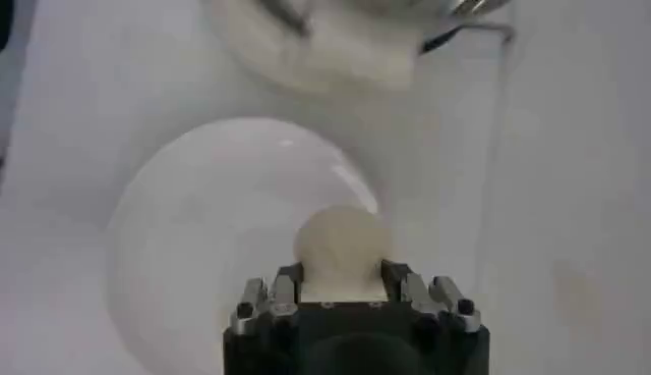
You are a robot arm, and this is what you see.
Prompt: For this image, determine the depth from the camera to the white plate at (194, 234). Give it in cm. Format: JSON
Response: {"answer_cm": 36.2}

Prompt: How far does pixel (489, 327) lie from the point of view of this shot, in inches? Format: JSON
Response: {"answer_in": 19.7}

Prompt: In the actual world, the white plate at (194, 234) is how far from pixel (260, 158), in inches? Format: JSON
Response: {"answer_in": 4.4}

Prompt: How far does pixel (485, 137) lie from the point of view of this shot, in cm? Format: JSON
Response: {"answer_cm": 50.8}

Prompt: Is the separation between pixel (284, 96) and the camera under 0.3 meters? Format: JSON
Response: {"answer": false}

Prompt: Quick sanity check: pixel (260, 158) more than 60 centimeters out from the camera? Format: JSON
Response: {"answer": false}

